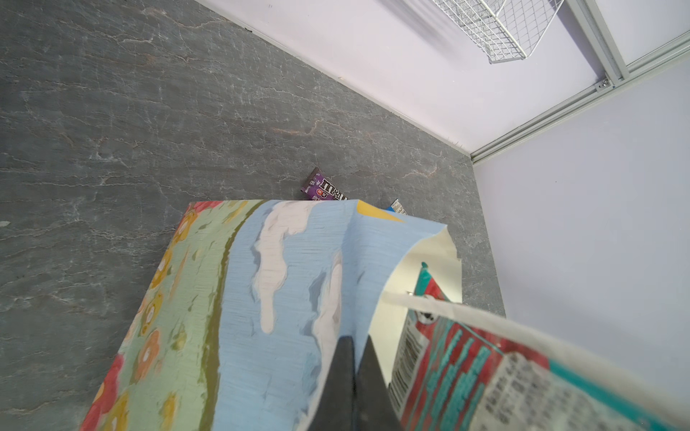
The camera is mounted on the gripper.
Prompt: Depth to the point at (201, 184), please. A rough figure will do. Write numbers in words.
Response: Three hundred thirty-seven millimetres.

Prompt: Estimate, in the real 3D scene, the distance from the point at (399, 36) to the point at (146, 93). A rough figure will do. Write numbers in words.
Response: Four hundred seventy-eight millimetres.

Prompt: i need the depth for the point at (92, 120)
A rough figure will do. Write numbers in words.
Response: Two hundred ninety millimetres.

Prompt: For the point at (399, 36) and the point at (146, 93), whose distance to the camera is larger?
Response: The point at (399, 36).

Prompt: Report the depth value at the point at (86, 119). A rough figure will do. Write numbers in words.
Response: Two hundred eighty-seven millimetres.

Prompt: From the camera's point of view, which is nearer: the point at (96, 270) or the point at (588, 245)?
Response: The point at (96, 270).

